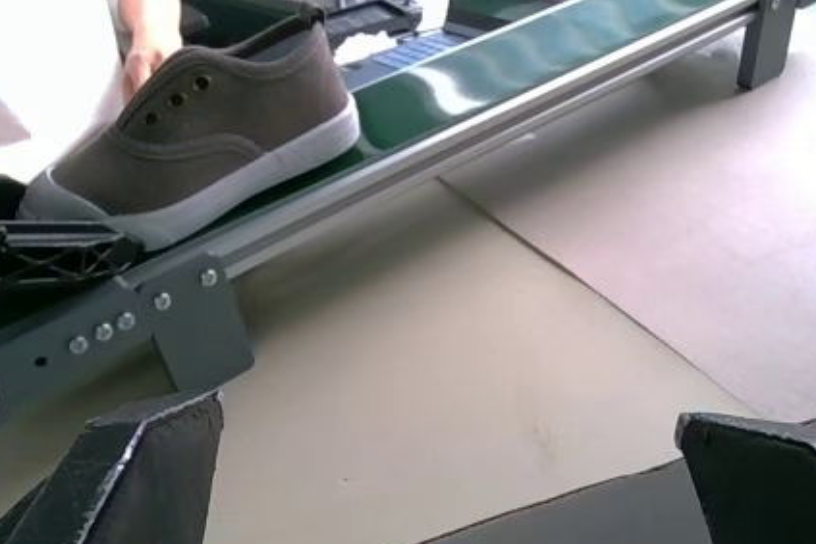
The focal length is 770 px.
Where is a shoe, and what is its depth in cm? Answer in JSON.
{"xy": [226, 124], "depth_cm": 31.5}
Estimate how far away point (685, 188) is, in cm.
44.7
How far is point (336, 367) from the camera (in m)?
0.37
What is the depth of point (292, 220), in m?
0.36
